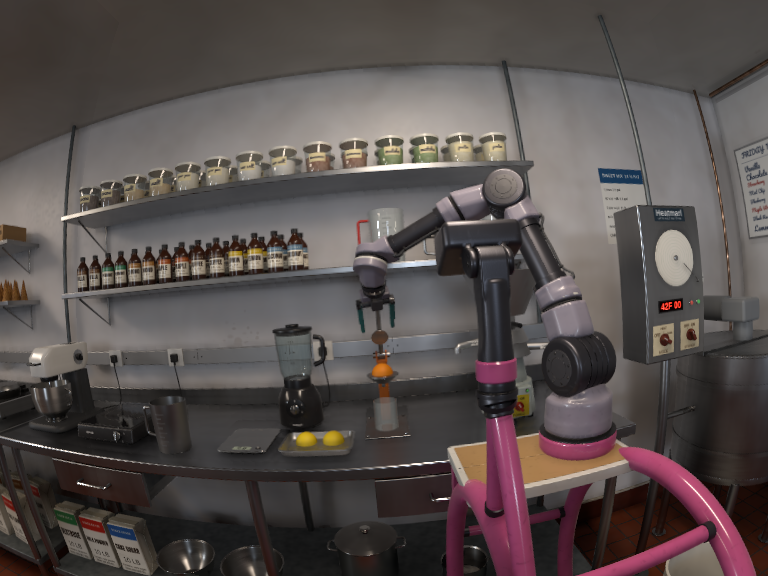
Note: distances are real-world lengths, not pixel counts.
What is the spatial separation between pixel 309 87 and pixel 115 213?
1119 millimetres

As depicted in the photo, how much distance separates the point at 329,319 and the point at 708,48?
7.918ft

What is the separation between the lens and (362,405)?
1.61 metres

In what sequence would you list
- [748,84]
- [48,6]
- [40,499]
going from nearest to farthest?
1. [48,6]
2. [40,499]
3. [748,84]

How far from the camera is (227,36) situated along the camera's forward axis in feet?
4.33

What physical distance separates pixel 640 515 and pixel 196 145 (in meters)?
3.11

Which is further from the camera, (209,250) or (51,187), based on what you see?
(51,187)

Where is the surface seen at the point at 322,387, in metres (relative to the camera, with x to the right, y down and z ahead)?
(-0.273, 0.442, 1.691)

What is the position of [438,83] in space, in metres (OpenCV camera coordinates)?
(0.269, -1.011, 1.747)

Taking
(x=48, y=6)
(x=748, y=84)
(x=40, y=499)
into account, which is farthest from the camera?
(x=748, y=84)

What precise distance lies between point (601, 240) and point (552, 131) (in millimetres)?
603

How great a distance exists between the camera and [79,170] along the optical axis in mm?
1721

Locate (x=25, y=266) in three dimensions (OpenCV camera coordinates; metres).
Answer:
(-2.224, -0.133, 1.711)

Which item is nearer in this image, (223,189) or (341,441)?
(341,441)

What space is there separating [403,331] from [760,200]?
90.14 inches

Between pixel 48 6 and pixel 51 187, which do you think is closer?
pixel 48 6

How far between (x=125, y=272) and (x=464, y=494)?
163.3 cm

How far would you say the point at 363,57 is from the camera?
1644 millimetres

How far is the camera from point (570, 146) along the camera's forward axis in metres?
1.75

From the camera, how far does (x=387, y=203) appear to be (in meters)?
1.74

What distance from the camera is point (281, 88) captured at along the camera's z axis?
1738 millimetres

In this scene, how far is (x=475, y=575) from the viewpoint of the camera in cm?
112.9

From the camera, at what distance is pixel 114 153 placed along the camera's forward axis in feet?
5.66
